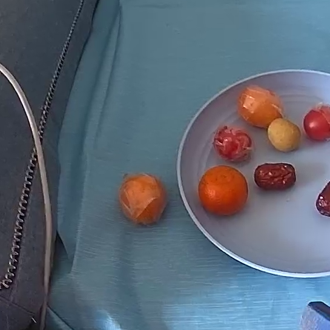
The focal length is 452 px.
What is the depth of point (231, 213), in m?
0.339
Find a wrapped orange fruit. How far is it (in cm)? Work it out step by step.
Pixel: (142, 199)
Endpoints: (142, 174), (142, 224)
Apparent size = 224 - 174 = 50 px
True size: about 3.9 cm
Depth = focal length * true size / apparent size = 452 * 3.9 / 50 = 35.3 cm
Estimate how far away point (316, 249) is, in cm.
31.8
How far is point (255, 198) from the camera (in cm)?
35.1
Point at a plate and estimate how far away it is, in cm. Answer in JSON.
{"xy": [291, 251], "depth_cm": 32.2}
